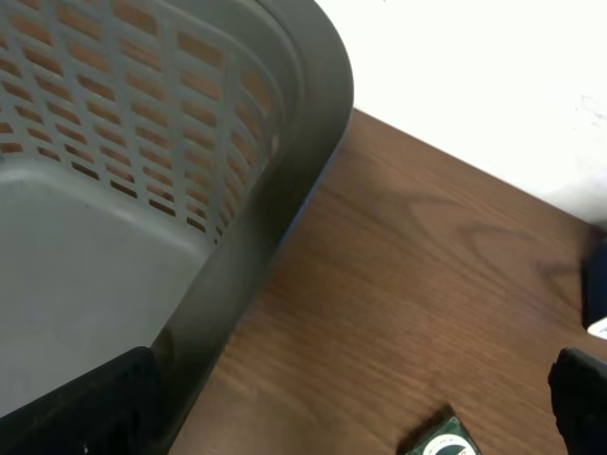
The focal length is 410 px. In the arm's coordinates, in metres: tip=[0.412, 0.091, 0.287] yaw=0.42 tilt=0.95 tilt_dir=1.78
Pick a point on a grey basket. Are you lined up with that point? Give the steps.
Grey basket: pixel (146, 115)
Going straight down, the gripper lands at: (247, 415)
Offset right in the picture ≈ -0.096 m
Offset up in the picture ≈ 0.165 m
Picture right, in the arm's axes = (cos(yaw), sin(yaw)) = (cos(0.42), sin(0.42)) = (0.913, 0.408)
Picture up, in the arm's axes = (-sin(yaw), cos(yaw)) = (-0.408, 0.913)
Move = offset right · picture right + offset up · picture up = -0.096 · (0.913, 0.408) + 0.165 · (-0.408, 0.913) = (-0.155, 0.111) m
Goal = tip + move = (0.412, 0.091) + (-0.155, 0.111) = (0.257, 0.202) m
Distance to move = √((-0.155)² + 0.111²) = 0.191 m
Lined up (within 0.02 m)? 0.191 ≥ 0.02, so no
